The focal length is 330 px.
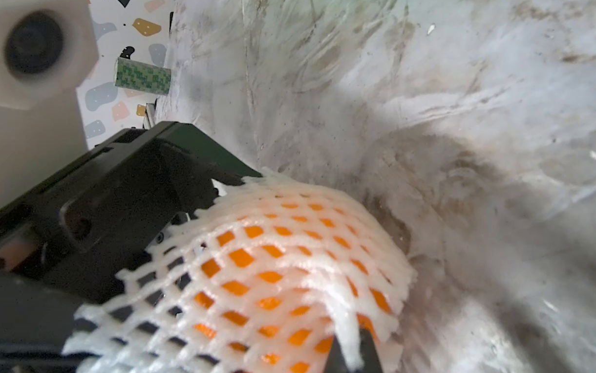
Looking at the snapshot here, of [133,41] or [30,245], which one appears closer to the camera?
[30,245]

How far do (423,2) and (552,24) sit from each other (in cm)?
5.6

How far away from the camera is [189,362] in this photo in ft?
0.323

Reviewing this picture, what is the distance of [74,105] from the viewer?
0.143 metres

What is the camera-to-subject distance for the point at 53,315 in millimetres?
101

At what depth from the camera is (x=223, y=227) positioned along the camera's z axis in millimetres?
109

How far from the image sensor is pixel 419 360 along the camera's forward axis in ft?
0.420

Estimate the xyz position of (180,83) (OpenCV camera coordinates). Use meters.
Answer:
(-0.155, -0.132, 0.471)

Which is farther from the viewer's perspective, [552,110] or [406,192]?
[406,192]

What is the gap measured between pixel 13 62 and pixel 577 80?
0.159 metres

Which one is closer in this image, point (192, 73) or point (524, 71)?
point (524, 71)

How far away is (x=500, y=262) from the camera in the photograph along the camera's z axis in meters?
0.101

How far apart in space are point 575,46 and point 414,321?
10.7 centimetres

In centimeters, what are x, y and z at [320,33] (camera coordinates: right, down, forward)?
(1.5, -8.6, 19.4)

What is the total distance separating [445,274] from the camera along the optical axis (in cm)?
11.9

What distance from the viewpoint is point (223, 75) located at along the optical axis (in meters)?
0.331

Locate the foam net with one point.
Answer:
(275, 275)

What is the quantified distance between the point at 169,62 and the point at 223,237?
50.0 centimetres
